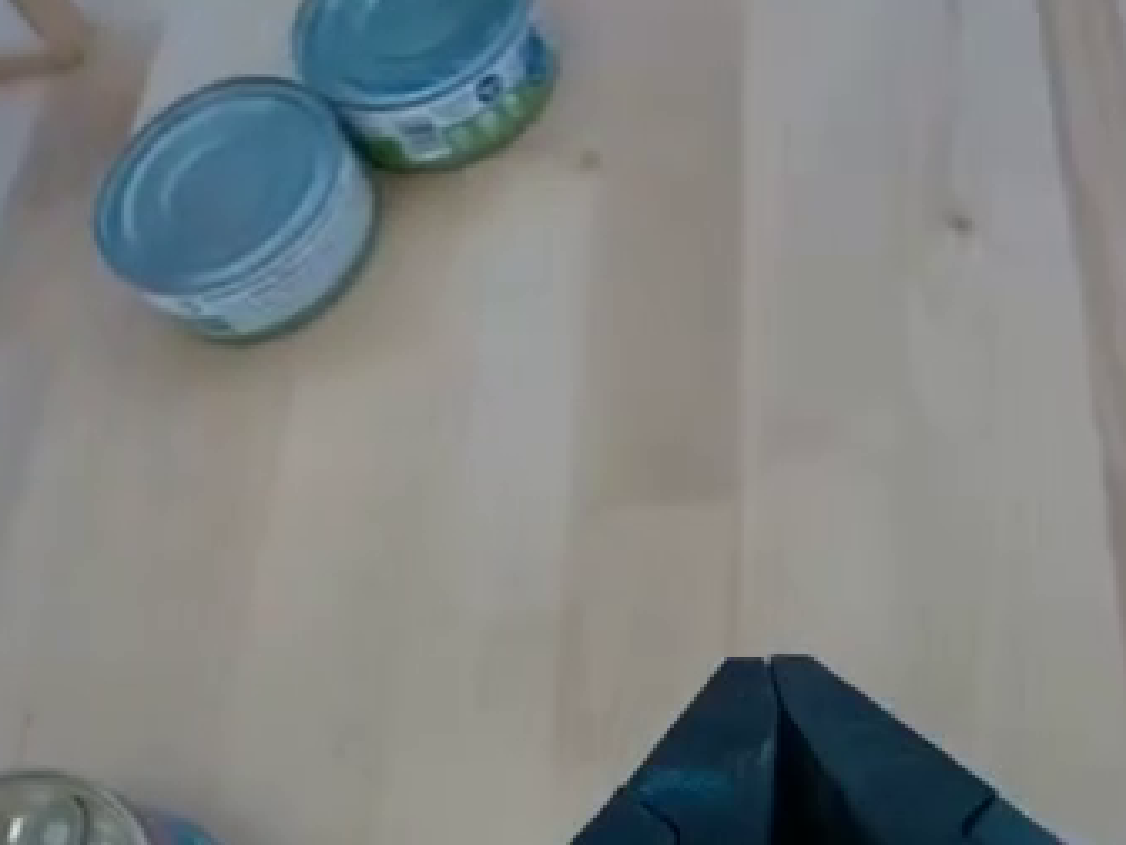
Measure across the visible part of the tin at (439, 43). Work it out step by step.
True size ≈ 8.0 cm
Edge pixels: (298, 73), (534, 23)
Size in pixels = √((534 - 298)² + (73 - 23)²) = 241 px
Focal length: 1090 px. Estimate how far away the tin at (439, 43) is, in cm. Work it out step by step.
Distance = focal length · true size / size in pixels = 1090 · 8.0 / 241 = 36.2 cm
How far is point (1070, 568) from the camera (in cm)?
26.7
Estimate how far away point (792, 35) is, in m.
0.36
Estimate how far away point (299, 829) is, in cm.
28.1
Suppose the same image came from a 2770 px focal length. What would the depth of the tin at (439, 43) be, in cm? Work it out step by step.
Distance = focal length · true size / size in pixels = 2770 · 8.0 / 241 = 92.0 cm
